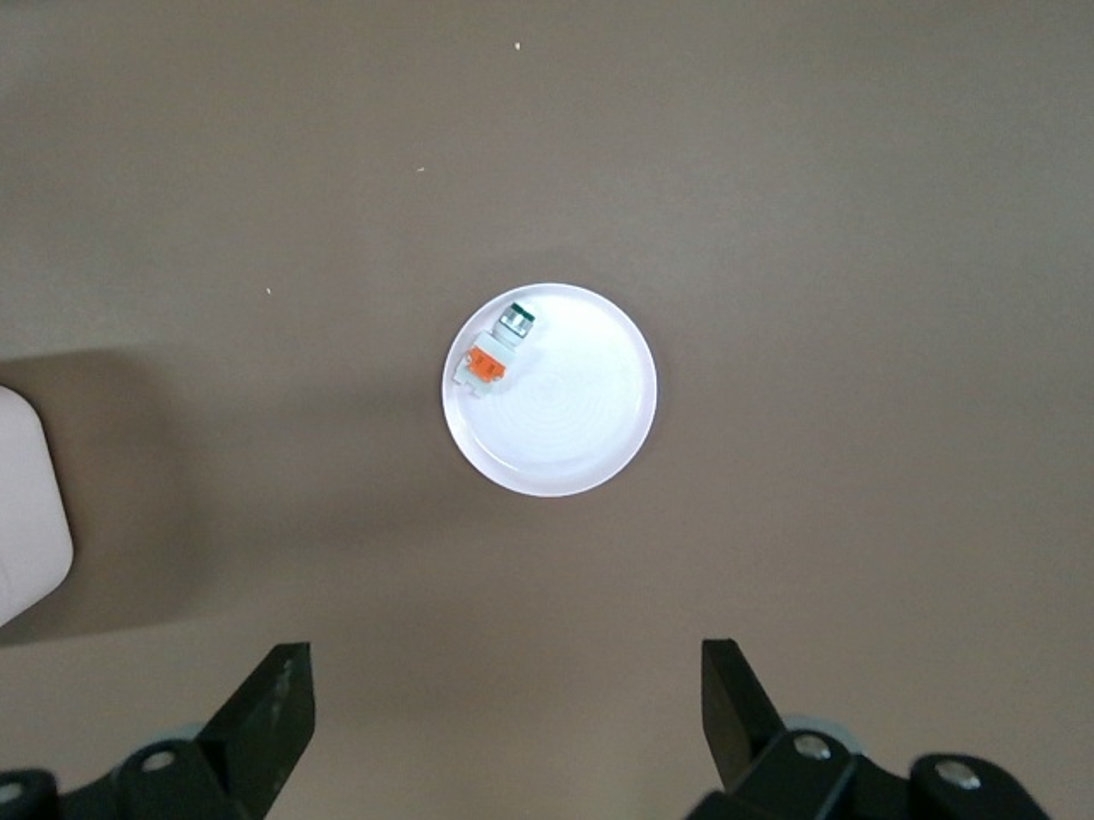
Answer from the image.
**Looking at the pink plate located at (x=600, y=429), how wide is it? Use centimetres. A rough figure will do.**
19 cm

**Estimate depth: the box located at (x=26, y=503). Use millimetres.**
539 mm

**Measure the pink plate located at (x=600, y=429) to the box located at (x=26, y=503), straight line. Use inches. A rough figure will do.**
19 in

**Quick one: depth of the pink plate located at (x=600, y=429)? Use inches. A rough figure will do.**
23 in

